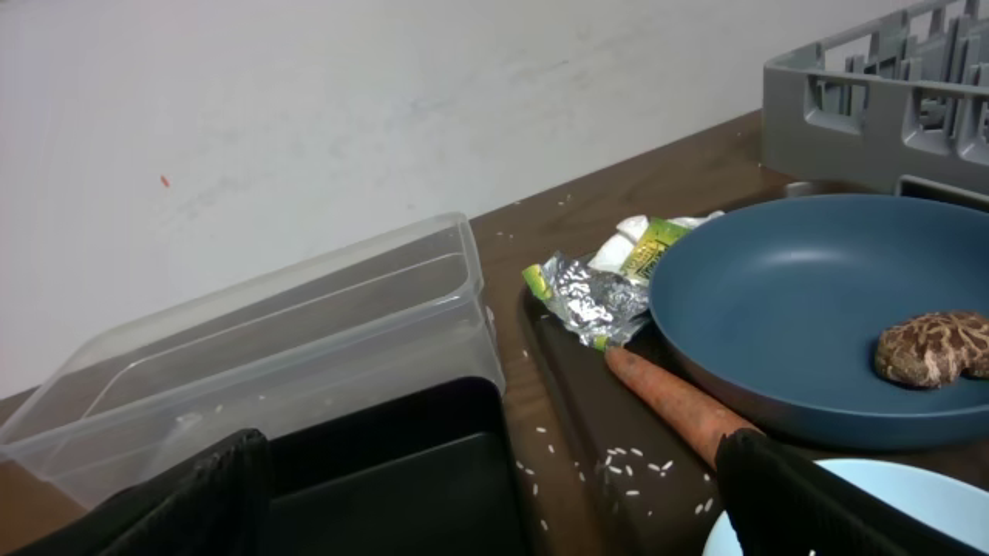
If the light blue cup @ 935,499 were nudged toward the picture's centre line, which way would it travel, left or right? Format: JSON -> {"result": "left"}
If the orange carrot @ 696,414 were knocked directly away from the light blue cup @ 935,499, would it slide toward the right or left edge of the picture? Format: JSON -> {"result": "left"}
